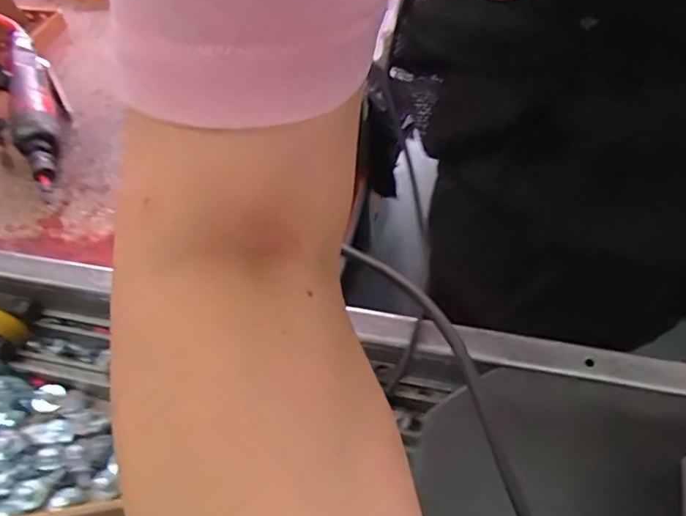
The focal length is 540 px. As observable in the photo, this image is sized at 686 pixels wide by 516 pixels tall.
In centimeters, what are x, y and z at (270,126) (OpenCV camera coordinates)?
(-1.8, -3.2, 13.1)

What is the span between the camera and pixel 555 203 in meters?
0.39

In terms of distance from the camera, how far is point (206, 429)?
128mm

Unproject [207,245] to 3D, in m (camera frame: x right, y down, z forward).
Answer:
(-0.035, -0.003, 0.139)

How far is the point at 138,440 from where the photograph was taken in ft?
0.41

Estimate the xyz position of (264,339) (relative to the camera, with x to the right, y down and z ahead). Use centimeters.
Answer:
(-2.0, 2.1, 13.6)

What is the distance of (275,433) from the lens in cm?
13.0

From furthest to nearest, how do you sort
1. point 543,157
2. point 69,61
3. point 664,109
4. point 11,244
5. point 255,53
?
point 69,61 > point 11,244 > point 543,157 > point 664,109 > point 255,53

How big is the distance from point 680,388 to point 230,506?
0.29m

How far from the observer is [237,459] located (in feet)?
0.42

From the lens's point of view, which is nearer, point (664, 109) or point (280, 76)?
point (280, 76)

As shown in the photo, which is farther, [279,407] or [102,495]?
[102,495]

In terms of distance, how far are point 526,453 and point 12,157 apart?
0.51 meters

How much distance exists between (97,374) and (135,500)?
1.068 feet

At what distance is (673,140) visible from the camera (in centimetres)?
33.1

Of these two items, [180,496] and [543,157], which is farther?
[543,157]

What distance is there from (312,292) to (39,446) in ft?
1.16

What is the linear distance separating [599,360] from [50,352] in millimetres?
401

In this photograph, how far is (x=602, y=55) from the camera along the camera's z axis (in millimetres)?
308

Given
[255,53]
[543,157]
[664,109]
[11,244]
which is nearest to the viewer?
[255,53]

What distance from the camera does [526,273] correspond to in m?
0.47

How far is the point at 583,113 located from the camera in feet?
1.11
